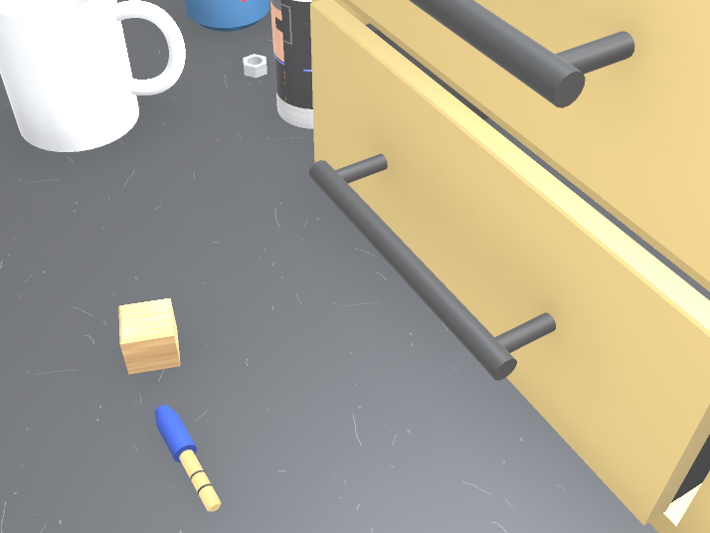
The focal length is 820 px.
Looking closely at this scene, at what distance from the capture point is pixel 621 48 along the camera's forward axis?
0.233 m

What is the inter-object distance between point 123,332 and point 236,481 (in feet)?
0.284

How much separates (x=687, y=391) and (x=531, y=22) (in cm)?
13.1

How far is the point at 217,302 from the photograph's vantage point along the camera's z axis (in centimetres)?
41.8

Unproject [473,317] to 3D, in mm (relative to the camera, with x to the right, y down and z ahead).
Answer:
(46, 20, 317)

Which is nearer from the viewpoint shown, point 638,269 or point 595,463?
point 638,269

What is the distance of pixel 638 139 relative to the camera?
246 mm

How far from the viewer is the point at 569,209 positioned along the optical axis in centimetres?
29.1

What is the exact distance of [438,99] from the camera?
0.341 metres

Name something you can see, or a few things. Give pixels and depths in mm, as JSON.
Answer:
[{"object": "mug", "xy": [71, 59], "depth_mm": 468}, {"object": "block", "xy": [148, 336], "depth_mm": 370}, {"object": "nut", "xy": [255, 66], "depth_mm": 567}, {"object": "plug", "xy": [185, 453], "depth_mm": 344}]

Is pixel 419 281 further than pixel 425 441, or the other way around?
pixel 425 441

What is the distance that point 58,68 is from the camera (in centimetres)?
46.8

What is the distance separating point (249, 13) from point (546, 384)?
1.287ft

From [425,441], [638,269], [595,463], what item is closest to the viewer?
[638,269]

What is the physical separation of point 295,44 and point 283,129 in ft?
0.197

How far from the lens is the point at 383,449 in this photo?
356 mm

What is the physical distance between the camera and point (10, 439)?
1.174ft

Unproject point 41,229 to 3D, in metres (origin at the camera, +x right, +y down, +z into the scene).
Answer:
(-0.176, -0.021, 0.457)
